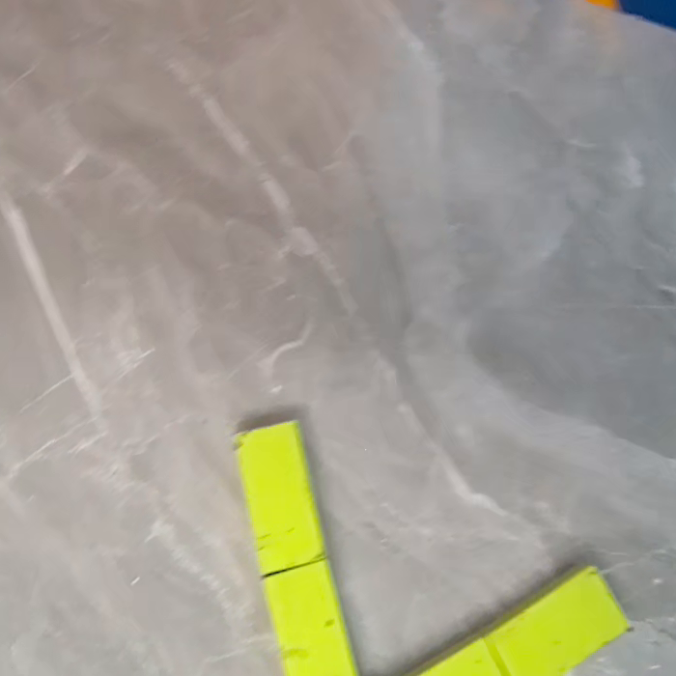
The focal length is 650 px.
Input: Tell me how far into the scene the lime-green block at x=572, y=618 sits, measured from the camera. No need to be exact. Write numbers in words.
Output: twelve inches
